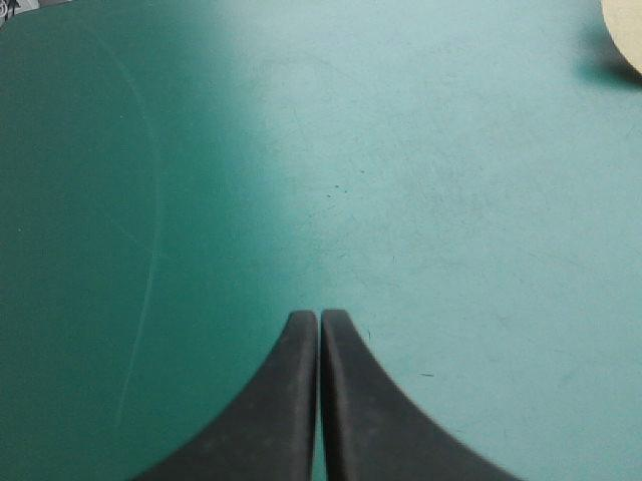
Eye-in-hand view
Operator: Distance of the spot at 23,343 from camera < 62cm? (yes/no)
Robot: yes
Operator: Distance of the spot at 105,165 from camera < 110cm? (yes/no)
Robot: yes
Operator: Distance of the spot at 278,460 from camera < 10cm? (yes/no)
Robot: yes
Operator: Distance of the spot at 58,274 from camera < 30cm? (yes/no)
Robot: no
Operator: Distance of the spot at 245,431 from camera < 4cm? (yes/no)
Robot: no
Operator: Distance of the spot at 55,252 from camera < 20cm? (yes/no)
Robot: no
